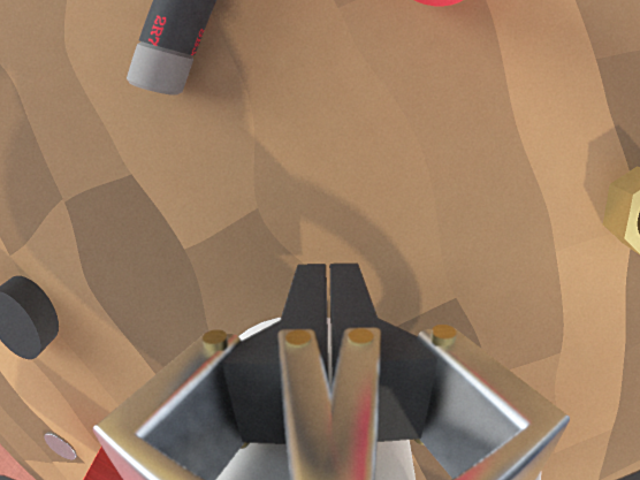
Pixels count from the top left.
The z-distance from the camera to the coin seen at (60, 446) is 17.2 cm.
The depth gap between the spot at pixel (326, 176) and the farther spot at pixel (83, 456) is 6.7 cm.
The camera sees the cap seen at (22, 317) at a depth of 11.9 cm.
